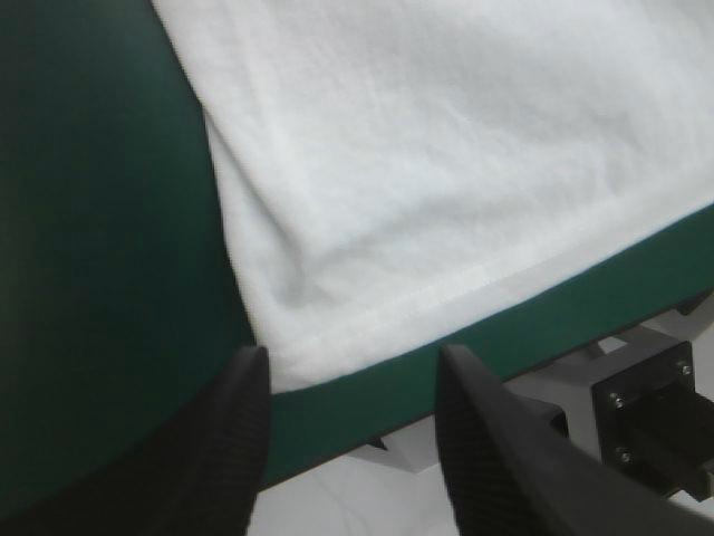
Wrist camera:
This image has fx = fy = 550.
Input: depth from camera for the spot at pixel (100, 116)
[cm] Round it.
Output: around 16 centimetres
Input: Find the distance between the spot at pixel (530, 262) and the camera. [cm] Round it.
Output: around 22 centimetres
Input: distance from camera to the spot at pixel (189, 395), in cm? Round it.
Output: around 19 centimetres
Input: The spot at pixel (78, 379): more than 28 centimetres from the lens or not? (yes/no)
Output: no
